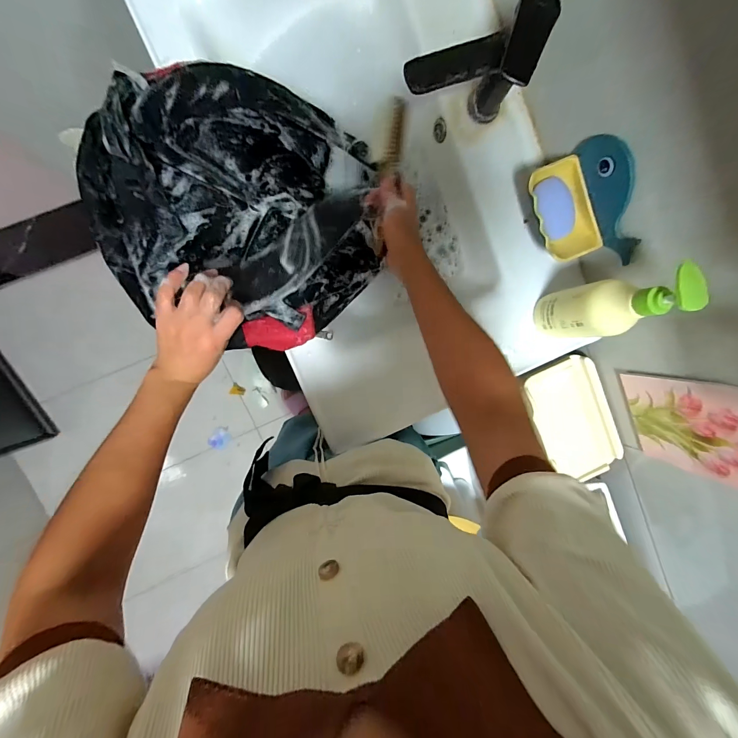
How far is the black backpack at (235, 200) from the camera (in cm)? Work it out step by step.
Endpoints: (77, 185), (374, 185)
True size ≈ 41.4 cm
Size in pixels = 374 − 77 = 297 px
Focal length ≈ 330 px
Distance from the camera = focal length × true size ÷ size in pixels = 330 × 41.4 ÷ 297 = 46.0 cm
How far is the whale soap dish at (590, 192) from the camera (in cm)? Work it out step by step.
Endpoints: (585, 139), (585, 255)
True size ≈ 15.3 cm
Size in pixels = 255 − 139 = 116 px
Distance from the camera = focal length × true size ÷ size in pixels = 330 × 15.3 ÷ 116 = 43.5 cm
